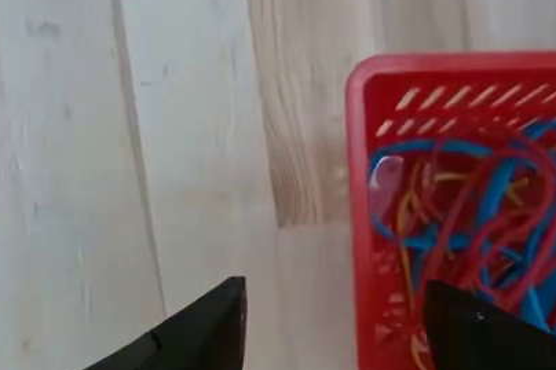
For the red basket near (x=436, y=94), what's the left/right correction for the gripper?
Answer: Roughly 3 centimetres right for the red basket near (x=436, y=94).
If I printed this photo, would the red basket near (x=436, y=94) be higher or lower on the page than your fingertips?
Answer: The red basket near (x=436, y=94) is higher in the photo.
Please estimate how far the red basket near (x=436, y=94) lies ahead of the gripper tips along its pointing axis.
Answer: About 3 centimetres, forward only.
